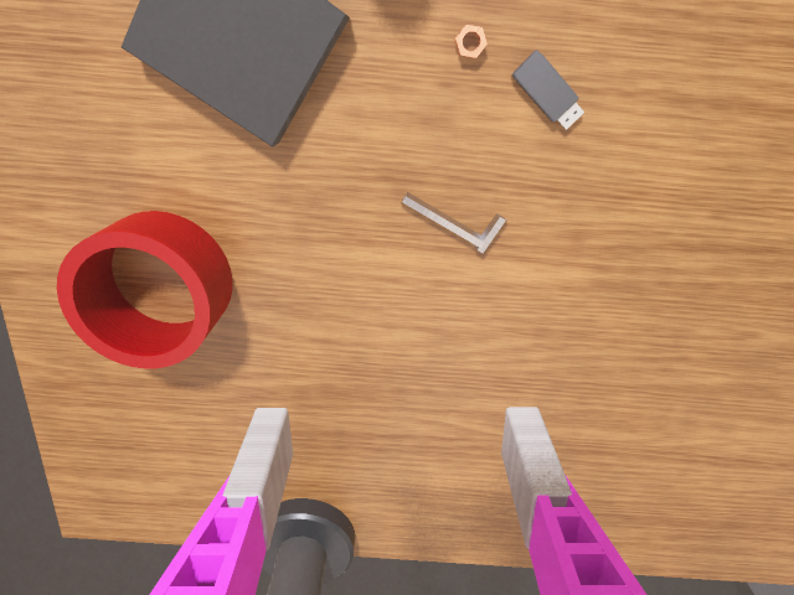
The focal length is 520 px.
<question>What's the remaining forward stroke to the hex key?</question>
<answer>around 0.208 m</answer>
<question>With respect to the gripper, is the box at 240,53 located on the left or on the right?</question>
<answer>left</answer>
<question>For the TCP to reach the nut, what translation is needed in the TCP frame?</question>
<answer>right 0.047 m, up 0.113 m, forward 0.210 m</answer>
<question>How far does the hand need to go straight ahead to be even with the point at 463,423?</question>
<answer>around 0.214 m</answer>
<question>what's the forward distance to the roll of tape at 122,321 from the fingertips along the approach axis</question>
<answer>around 0.199 m</answer>
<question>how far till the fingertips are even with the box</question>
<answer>around 0.200 m</answer>
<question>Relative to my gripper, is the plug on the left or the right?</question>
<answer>right</answer>
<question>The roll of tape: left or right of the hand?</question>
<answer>left</answer>
